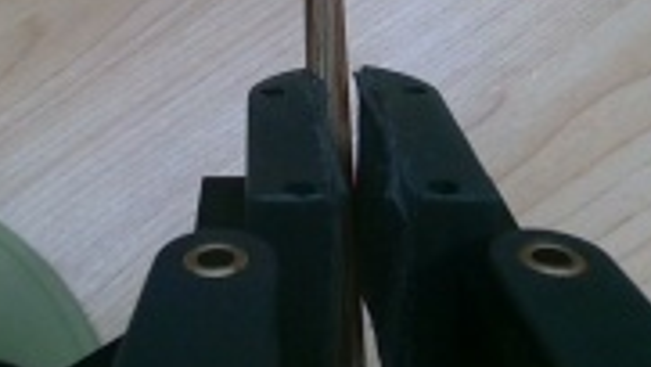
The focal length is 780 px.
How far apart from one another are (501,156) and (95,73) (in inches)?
4.35

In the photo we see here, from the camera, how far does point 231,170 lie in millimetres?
200

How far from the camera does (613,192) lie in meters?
0.204

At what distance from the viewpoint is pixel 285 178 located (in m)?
0.083

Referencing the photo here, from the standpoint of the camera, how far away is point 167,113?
0.205 m

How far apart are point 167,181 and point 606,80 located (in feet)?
0.395

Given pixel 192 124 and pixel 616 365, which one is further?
pixel 192 124

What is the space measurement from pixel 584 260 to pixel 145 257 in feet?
0.444

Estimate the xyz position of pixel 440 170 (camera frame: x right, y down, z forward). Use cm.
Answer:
(1.2, -0.2, 8.4)

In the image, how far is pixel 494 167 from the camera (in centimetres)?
20.5

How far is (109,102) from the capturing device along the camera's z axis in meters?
0.205

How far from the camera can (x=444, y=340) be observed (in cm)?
8.3

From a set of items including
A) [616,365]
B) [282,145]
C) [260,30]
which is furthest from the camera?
[260,30]

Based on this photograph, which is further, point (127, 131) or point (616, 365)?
point (127, 131)

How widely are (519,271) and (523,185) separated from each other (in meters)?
0.135

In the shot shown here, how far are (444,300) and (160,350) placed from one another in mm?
32

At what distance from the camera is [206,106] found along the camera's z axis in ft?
0.677

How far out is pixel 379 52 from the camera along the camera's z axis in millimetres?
216

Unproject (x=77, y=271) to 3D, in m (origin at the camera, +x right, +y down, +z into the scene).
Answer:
(-0.060, 0.021, 0.189)

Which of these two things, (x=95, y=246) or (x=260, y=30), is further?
(x=260, y=30)

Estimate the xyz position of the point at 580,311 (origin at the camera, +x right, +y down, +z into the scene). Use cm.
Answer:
(2.1, 1.0, 6.8)

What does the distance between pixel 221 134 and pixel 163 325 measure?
0.142 m

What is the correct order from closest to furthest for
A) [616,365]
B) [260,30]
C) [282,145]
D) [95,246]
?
[616,365]
[282,145]
[95,246]
[260,30]
